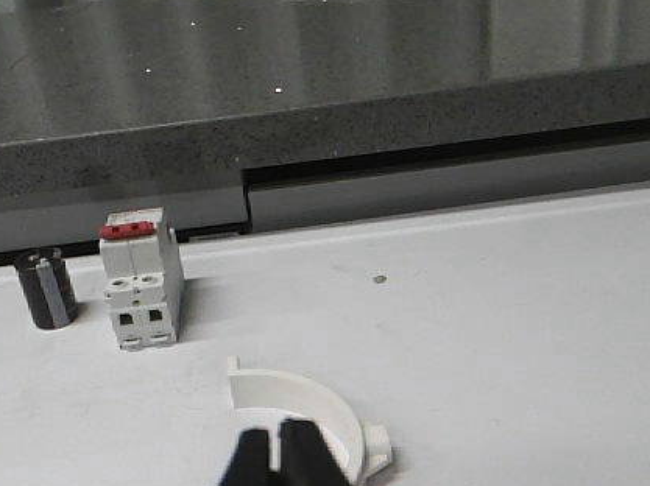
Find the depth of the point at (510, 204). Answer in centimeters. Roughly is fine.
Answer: 58 centimeters
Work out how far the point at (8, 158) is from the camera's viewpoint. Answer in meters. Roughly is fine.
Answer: 0.52 meters
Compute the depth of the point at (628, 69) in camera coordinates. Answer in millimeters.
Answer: 526 millimeters
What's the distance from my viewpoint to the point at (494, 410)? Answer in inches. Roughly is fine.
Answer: 15 inches
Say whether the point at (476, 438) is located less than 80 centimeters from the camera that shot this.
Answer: yes
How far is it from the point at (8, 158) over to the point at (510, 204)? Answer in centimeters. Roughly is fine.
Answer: 36 centimeters
